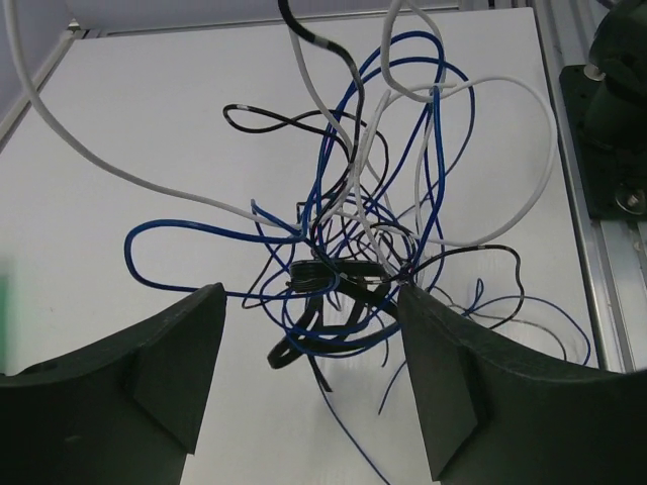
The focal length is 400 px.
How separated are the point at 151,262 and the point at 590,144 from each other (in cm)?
45.8

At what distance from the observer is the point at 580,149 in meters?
0.385

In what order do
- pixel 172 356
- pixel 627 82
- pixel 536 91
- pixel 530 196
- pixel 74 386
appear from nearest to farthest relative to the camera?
pixel 74 386, pixel 172 356, pixel 627 82, pixel 530 196, pixel 536 91

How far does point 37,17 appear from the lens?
623 mm

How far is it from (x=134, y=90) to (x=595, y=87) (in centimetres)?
58.0

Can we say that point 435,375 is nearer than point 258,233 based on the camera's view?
Yes

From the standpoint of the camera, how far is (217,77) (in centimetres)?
54.3

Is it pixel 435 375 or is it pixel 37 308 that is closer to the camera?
pixel 435 375

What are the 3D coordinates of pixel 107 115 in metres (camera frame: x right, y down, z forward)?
(-0.300, -0.182, 0.538)

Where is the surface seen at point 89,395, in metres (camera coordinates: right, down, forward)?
(-0.038, 0.024, 0.064)

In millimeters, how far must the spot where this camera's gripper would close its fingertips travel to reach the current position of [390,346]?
203

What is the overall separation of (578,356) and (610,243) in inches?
4.39

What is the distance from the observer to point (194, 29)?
63.9 cm

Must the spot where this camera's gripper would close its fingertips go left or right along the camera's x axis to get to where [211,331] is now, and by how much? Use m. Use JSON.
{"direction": "left", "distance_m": 0.032}

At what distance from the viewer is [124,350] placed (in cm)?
8.4

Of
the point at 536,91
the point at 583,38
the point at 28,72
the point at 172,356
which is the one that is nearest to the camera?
the point at 172,356

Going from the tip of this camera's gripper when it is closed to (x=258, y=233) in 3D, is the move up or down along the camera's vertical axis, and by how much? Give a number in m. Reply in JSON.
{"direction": "up", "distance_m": 0.031}

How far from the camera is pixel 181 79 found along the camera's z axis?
1.814 ft

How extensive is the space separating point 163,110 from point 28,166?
0.618 feet

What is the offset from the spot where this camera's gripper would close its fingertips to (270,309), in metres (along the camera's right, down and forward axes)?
(-0.046, 0.040, 0.214)

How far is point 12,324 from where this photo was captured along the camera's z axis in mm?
399

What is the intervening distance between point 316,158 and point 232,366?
0.783ft

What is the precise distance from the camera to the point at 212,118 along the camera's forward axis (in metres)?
0.503

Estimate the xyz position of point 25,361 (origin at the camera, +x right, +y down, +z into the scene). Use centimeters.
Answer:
(-28.9, 10.9, 37.6)

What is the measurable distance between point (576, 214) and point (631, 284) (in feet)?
0.249

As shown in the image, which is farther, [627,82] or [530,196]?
[530,196]

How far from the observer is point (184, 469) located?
0.344ft
